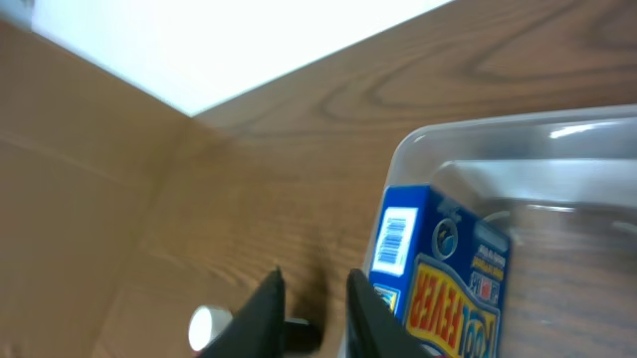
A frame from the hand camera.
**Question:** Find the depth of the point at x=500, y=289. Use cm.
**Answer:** 20.7 centimetres.

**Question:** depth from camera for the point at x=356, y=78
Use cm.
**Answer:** 41.6 centimetres.

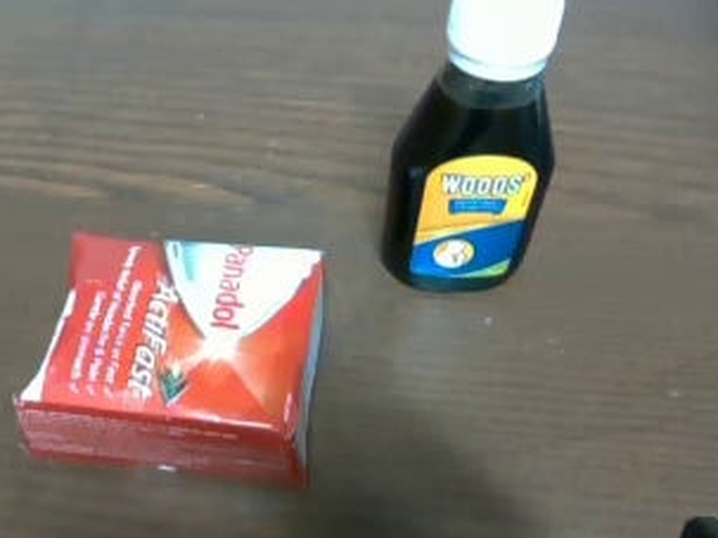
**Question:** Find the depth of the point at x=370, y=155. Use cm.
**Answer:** 33.9 centimetres.

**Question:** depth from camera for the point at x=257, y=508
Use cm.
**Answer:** 22.6 centimetres.

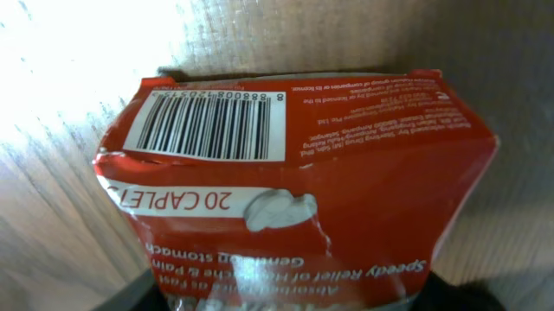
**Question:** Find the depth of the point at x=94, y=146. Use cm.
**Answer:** 8.4 centimetres.

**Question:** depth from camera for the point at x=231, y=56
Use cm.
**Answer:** 6.9 centimetres.

